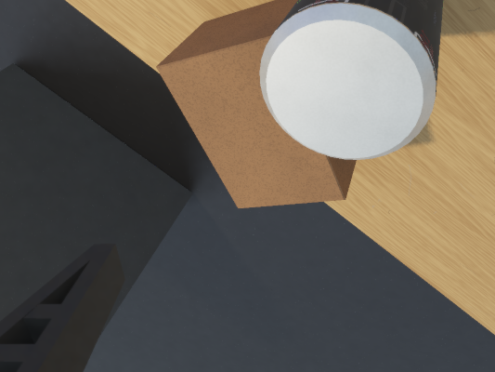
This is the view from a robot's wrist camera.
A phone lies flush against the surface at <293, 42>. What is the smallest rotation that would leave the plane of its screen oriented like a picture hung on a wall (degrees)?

90

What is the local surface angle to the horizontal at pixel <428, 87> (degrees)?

45

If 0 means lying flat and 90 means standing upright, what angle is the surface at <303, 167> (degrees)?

0

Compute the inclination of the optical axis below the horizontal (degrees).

41

